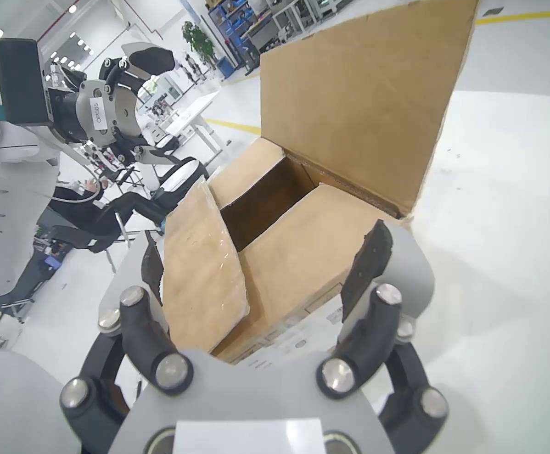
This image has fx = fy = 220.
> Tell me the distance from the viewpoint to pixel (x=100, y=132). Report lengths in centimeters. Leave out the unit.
23.4
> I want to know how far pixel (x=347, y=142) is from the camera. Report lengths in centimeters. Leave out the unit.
19.1
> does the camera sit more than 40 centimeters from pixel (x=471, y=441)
No
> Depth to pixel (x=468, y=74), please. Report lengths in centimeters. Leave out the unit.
120.9
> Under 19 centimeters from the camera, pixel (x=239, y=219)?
No
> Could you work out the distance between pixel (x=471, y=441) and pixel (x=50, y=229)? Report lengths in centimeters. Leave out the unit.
247.9
